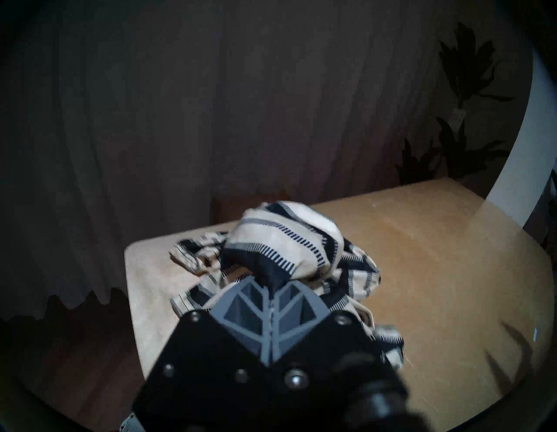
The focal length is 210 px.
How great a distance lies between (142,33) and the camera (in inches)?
18.67

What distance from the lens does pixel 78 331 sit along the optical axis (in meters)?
0.725

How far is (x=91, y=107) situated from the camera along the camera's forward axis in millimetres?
495

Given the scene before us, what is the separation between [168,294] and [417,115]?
5.420ft

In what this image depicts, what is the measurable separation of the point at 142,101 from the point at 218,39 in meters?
0.307

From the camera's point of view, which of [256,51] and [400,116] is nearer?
[256,51]

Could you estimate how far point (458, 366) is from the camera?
0.195 m

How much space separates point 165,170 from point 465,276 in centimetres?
89.3

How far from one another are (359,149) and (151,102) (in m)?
1.032

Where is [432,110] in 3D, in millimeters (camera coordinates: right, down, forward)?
(1099, -725, 1291)

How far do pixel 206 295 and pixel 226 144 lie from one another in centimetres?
73.2

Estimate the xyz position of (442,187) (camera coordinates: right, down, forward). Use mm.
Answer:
(627, -101, 719)

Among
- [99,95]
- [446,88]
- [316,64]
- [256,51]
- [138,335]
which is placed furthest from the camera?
[446,88]

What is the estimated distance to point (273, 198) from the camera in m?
1.135

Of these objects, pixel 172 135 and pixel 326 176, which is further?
pixel 326 176

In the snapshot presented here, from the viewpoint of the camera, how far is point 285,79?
791mm

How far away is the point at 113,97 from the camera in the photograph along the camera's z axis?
1.711 feet

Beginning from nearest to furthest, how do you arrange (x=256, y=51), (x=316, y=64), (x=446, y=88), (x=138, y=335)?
(x=138, y=335)
(x=256, y=51)
(x=316, y=64)
(x=446, y=88)

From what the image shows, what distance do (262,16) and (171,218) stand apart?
2.698 ft

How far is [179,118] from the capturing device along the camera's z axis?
0.661 meters

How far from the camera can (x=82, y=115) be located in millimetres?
487

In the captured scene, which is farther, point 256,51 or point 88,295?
point 88,295

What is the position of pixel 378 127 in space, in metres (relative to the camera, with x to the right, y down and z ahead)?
(0.593, -0.500, 1.144)
